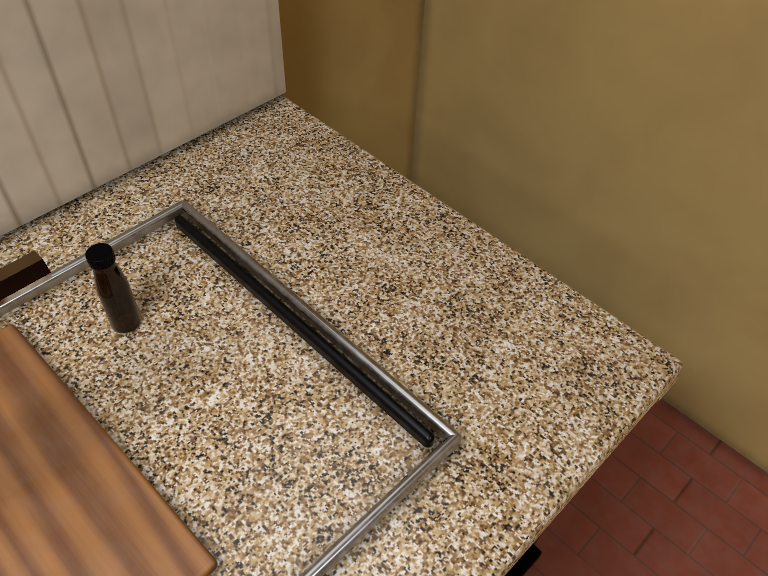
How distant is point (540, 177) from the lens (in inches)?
84.75

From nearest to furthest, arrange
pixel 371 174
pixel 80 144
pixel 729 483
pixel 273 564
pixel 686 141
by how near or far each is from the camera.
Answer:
pixel 273 564
pixel 80 144
pixel 371 174
pixel 686 141
pixel 729 483

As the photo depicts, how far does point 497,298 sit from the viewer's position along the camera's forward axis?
4.297ft

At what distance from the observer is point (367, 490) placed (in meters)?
1.06

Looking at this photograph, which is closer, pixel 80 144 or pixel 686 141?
pixel 80 144

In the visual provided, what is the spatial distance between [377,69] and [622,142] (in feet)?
2.47

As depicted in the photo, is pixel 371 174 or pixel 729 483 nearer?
pixel 371 174

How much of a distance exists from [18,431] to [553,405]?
2.763 feet

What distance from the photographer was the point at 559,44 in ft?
6.07

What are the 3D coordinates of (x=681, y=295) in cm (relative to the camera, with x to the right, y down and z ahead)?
(84.5, 2.1, 200.3)

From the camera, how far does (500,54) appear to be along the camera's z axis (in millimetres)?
2010

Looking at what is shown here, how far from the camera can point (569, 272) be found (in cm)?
228.4

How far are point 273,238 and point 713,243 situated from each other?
116.3 cm

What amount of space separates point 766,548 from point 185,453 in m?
1.71

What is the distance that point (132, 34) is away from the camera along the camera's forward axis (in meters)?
1.32

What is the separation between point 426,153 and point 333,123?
1.554ft

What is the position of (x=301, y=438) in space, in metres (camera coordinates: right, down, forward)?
(-0.130, 0.237, 1.109)

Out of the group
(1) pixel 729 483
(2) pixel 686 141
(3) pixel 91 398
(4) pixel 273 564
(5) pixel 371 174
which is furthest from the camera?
(1) pixel 729 483

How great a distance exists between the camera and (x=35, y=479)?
1027 mm

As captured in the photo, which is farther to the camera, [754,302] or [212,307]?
[754,302]

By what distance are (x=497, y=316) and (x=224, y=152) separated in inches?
28.23

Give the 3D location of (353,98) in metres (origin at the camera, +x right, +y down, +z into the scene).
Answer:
(-0.092, -0.571, 2.124)

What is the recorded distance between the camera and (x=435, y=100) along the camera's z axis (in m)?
2.31
